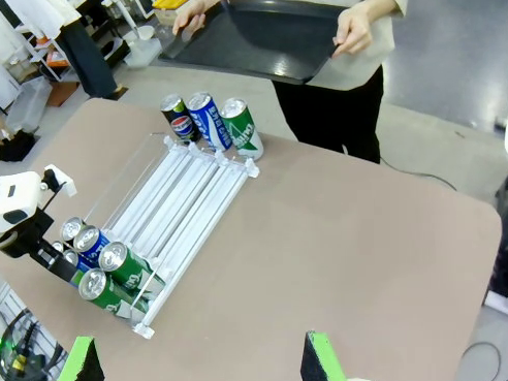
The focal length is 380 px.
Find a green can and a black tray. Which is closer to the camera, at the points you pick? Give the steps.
Green can: at (129, 268), depth ≈ 57.5 cm
Black tray: at (276, 39), depth ≈ 71.1 cm
Comparison: 57.5 < 71.1
Answer: green can
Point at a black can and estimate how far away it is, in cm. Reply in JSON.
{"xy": [172, 106], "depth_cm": 75.0}
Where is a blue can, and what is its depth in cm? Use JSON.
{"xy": [202, 108], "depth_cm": 69.0}
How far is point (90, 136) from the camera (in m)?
1.03
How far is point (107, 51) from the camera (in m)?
3.06
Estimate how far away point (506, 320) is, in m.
1.08
